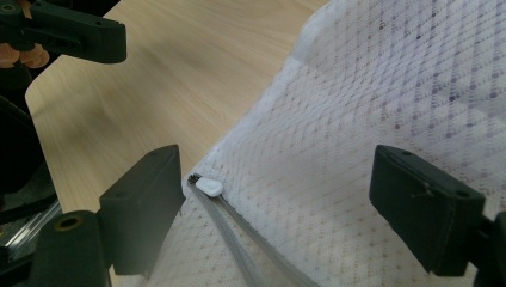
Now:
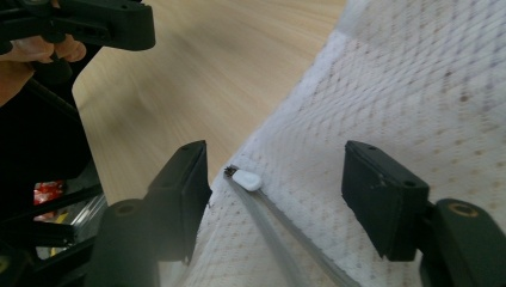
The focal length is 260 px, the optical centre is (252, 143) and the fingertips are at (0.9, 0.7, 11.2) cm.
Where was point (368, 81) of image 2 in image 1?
[316, 101]
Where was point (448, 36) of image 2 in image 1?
[375, 69]
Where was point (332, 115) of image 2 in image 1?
[285, 129]
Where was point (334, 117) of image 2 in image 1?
[287, 131]
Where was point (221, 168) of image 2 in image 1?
[185, 176]
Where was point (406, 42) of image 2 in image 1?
[346, 71]
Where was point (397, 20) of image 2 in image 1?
[339, 53]
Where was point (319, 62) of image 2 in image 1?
[276, 83]
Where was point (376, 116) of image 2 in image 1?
[320, 131]
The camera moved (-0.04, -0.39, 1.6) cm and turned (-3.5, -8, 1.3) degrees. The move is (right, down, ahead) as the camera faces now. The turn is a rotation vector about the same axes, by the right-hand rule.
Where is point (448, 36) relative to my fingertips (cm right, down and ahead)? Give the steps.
Same point in image 1: (375, 69)
Lens distortion: small
Without the rotation = (375, 69) rotated by (3.5, 8, -1.3) degrees = (424, 41)
Shift in x = 424 - 448 = -24 px
Pixels from centre = 424 - 252 = 172 px
Depth = (focal length × move right - pixels from centre × move ahead) / shift = (260 × (-0.04) - 172 × 1.6) / (-24) = (-10.4 - 275.2) / (-24) = -285.6 / (-24) = 11.9 cm
Right of the camera = (x - centre x) × depth / focal length = (448 - 252) × 11.9 / 260 = 9.0 cm
Down from the camera = (y - centre y) × depth / focal length = (36 - 143) × 11.9 / 260 = -4.9 cm
Offset = (right, down, depth) - fingertips = (9.0, -4.9, 11.9) - (0.9, 0.7, 11.2) = (8.1, -5.6, 0.7) cm
Between the fingers? no
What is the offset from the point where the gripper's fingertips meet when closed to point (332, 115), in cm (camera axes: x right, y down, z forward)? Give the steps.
Same point in image 1: (285, 129)
Lens distortion: small
Without the rotation = (285, 129) rotated by (3.5, 8, -1.3) degrees = (323, 111)
Shift in x = 323 - 332 = -9 px, too small to triangulate
Depth ≈ 14.3 cm
Right of the camera = (x - centre x) × depth / focal length = (332 - 252) × 14.3 / 260 = 4.4 cm
Down from the camera = (y - centre y) × depth / focal length = (115 - 143) × 14.3 / 260 = -1.5 cm
Offset = (right, down, depth) - fingertips = (4.4, -1.5, 14.3) - (0.9, 0.7, 11.2) = (3.5, -2.2, 3.1) cm
Between the fingers? no
